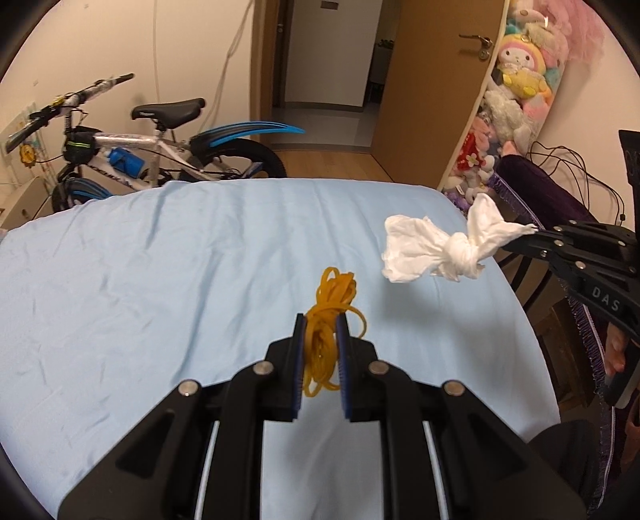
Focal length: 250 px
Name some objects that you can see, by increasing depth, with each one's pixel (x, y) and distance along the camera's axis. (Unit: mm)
plush toy: [507, 116], 482 mm
plush toy: [481, 131], 586 mm
plush toy: [487, 171], 644 mm
plush toy: [469, 158], 673 mm
bicycle: [219, 153], 716 mm
plush toy: [460, 201], 783 mm

